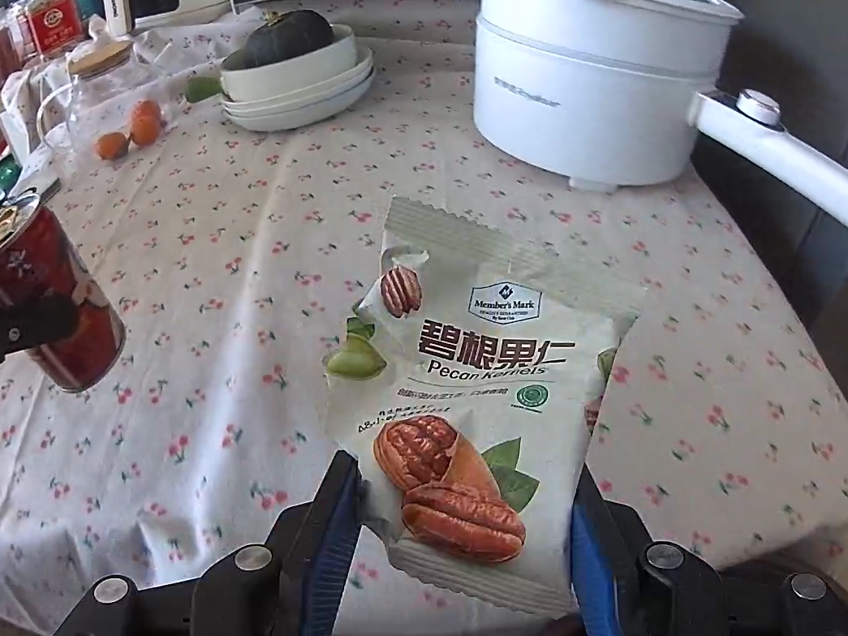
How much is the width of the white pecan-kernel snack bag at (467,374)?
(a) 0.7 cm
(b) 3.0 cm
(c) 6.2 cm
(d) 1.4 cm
c
